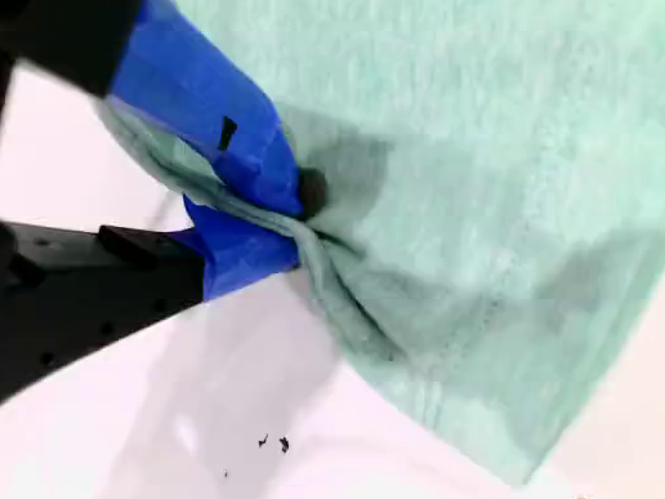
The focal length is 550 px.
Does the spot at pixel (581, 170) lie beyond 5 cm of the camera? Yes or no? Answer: Yes.
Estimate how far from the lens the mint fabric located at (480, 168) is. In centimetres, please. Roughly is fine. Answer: 11
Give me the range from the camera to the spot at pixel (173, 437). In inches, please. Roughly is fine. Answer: 7
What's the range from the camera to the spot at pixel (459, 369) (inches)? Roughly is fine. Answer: 4
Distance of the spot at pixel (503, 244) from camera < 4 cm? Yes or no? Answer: No.
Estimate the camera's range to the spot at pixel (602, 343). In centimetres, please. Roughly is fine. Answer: 10
